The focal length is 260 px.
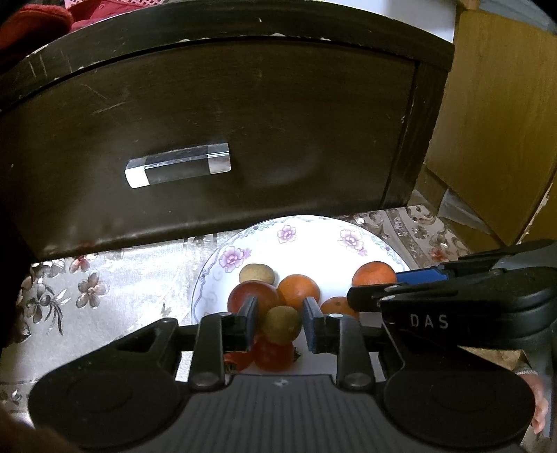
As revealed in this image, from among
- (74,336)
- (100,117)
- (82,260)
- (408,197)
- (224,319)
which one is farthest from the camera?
(408,197)

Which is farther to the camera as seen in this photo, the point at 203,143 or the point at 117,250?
the point at 117,250

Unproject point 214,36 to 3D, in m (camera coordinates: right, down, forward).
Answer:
(-0.046, -0.145, 0.136)

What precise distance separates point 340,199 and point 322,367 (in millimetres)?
182

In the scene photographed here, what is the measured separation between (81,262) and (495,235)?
0.873 metres

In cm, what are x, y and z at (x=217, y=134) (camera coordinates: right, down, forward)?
(-5.2, -8.8, 19.7)

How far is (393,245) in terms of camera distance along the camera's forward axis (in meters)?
0.268

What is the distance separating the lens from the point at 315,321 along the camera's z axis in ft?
0.348

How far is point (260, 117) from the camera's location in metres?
0.196

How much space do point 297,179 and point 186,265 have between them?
138 millimetres

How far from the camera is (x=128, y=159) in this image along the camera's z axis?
0.187 m

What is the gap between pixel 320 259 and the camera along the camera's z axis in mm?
240

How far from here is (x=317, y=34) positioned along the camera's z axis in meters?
0.150

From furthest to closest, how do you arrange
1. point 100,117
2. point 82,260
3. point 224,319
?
point 82,260
point 100,117
point 224,319

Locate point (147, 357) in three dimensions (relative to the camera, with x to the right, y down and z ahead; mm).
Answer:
(-40, 35, 64)

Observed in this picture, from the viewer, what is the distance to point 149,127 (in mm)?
174

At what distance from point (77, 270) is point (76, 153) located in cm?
13.1

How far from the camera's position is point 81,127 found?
0.150 metres

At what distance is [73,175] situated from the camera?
175mm

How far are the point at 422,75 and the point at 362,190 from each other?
14.9 centimetres

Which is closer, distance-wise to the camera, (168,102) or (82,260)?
(168,102)

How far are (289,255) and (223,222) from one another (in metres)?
0.080

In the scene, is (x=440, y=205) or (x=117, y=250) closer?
(x=117, y=250)
